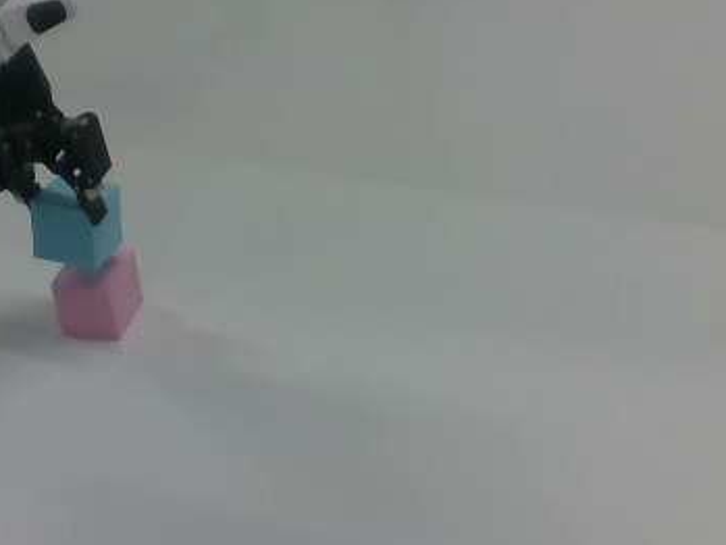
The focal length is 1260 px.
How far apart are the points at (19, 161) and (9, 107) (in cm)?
7.7
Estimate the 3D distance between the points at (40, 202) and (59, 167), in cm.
8.0
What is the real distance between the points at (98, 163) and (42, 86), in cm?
8.3
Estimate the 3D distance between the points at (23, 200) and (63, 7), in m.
0.198
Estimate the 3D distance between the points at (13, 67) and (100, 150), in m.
0.106
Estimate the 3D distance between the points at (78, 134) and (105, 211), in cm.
9.4
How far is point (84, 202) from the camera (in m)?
1.106
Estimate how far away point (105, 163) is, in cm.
109.1
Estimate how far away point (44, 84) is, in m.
1.062
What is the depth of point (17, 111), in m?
1.044
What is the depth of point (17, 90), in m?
1.037
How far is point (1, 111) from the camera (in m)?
1.040
